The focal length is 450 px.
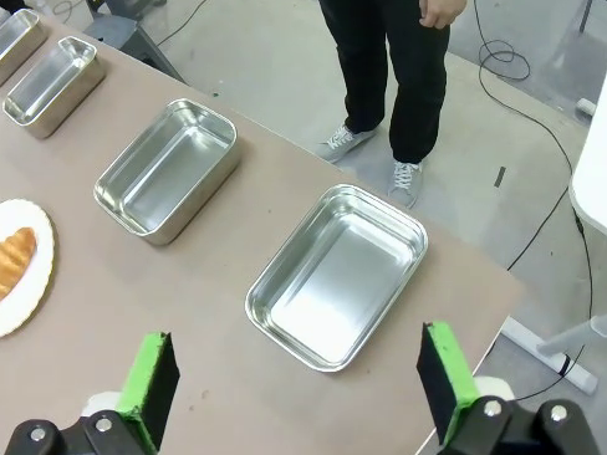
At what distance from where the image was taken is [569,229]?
138.4cm

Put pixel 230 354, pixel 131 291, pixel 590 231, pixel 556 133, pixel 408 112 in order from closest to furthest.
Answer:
pixel 230 354, pixel 131 291, pixel 408 112, pixel 590 231, pixel 556 133

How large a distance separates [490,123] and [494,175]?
232mm

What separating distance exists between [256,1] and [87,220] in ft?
6.167

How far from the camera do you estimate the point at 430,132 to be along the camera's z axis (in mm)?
1360

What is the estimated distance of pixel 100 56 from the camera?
2.383 feet

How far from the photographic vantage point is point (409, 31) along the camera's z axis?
0.928 metres

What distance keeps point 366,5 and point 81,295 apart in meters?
0.900

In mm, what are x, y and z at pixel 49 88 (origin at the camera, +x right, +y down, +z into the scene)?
(-467, -256, 708)

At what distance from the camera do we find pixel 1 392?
0.499 metres

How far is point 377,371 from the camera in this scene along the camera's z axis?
0.461 m

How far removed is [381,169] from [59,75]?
45.13 inches

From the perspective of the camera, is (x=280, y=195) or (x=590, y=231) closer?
(x=280, y=195)

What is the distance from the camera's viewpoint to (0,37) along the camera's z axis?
782mm

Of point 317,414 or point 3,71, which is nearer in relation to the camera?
point 317,414

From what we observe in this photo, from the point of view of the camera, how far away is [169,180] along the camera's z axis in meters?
0.592

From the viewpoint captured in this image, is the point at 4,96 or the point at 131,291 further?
the point at 4,96

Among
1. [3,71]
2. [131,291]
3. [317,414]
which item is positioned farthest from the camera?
[3,71]

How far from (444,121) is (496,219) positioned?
1.432 feet

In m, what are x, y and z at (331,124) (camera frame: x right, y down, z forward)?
(0.111, -0.395, 1.704)

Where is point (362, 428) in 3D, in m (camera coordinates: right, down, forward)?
(0.064, 0.211, 0.438)

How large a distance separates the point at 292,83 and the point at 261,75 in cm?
15.5

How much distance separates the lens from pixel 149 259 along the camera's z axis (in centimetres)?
55.0
